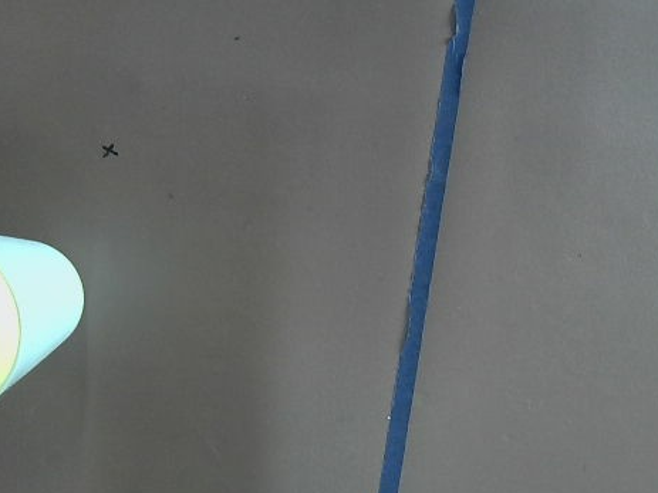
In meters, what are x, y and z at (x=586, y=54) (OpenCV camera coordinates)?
(0.130, -0.097, 0.327)

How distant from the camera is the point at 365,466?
0.345 metres

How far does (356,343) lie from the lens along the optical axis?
1.117ft

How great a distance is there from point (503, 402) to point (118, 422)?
0.202 m

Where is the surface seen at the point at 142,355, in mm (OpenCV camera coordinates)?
(-96, 57, 344)

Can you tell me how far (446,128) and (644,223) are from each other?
0.113 m

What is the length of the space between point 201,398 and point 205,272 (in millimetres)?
66

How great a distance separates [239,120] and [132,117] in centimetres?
5.3

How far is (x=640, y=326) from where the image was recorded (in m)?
0.335

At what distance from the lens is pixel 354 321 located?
0.340 m

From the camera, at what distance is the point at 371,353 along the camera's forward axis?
0.340 meters

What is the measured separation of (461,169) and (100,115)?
184 mm

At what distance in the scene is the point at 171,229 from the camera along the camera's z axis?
1.113ft

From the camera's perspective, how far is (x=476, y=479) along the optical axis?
343 mm

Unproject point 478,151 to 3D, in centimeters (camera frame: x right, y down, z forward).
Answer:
(7.6, -4.8, 33.2)

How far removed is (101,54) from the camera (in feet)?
1.098

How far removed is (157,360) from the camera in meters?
0.344

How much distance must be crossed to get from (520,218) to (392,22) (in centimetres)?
11.8
